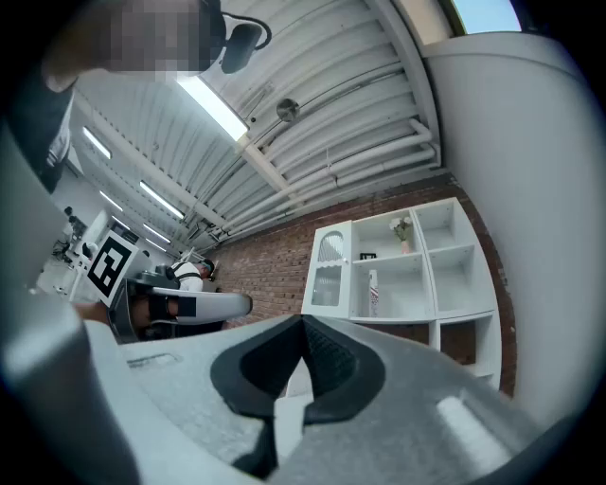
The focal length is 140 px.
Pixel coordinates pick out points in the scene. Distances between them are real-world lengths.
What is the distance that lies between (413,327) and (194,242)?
5.375 meters

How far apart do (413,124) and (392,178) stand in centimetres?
62.2

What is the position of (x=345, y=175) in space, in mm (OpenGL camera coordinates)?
(447, 704, -1438)

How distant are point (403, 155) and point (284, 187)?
1.528 metres

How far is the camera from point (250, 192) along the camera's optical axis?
2.388 metres

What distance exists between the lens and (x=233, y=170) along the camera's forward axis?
2.011m

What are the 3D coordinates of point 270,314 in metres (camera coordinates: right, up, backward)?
(-0.361, -0.793, -1.429)

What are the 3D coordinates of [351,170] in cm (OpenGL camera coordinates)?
(51.3, 74.7, -140.0)

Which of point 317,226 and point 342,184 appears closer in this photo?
point 342,184

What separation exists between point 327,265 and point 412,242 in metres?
0.590

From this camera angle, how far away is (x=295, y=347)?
93 mm

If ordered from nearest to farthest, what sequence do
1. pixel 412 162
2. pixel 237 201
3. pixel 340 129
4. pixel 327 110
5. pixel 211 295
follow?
pixel 211 295 < pixel 412 162 < pixel 327 110 < pixel 340 129 < pixel 237 201

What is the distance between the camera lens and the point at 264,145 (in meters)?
1.634

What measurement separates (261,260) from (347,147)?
1.900 m

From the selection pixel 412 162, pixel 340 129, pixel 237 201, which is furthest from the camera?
pixel 237 201

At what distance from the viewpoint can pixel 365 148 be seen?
1.375 m

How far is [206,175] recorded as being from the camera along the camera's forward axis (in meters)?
2.156

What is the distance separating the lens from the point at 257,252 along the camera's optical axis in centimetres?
228.9

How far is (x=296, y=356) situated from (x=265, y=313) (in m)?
1.612

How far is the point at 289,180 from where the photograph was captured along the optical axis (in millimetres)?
2003

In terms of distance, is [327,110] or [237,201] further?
[237,201]

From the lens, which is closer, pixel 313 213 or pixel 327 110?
pixel 327 110

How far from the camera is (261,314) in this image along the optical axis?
1.499 metres
